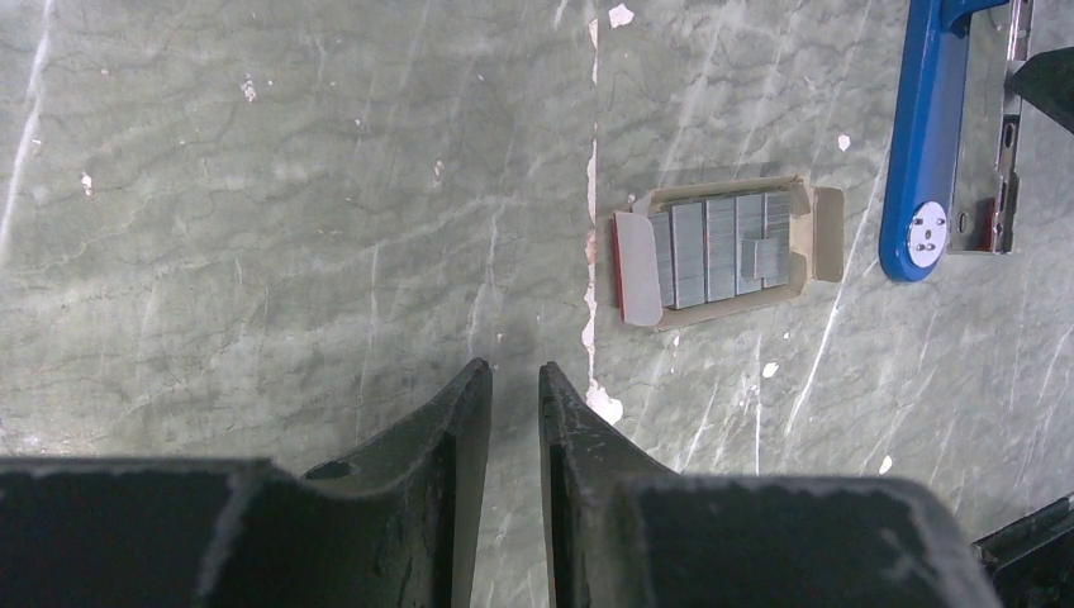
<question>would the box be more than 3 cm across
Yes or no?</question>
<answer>Yes.</answer>
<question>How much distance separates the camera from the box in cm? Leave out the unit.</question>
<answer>19.8</answer>
